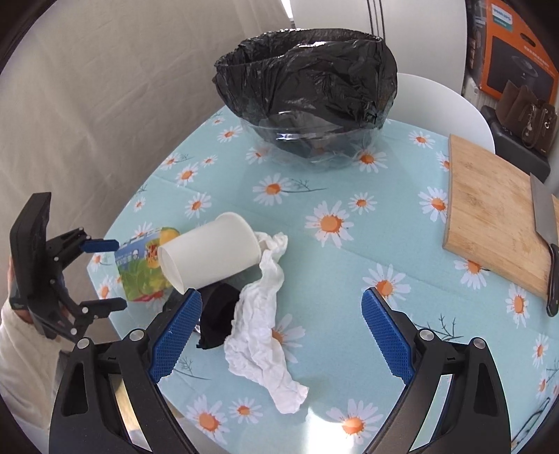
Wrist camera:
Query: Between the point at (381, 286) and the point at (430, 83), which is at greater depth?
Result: point at (430, 83)
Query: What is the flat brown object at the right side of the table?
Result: It looks like a wooden board with rounded corners.
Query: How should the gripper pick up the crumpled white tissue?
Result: Pinch a raised fold gently and lift slowly, since it is thin and could tear or catch on the things next to it.
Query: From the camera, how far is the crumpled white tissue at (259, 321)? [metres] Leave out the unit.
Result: 0.195
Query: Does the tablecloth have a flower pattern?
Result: Yes, the light blue tablecloth is covered in white daisies with orange centres.
